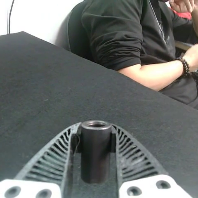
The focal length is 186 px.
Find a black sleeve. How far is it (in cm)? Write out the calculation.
Pixel: (96, 157)
Edge pixels: (94, 120), (94, 183)
Span in pixels = 183 - 120 = 63 px
Physical span ≈ 4.2 cm
Depth = focal length · physical span / span in pixels = 186 · 4.2 / 63 = 12.4 cm
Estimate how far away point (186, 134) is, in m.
0.313
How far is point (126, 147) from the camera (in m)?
0.105
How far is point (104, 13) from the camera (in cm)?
53.0
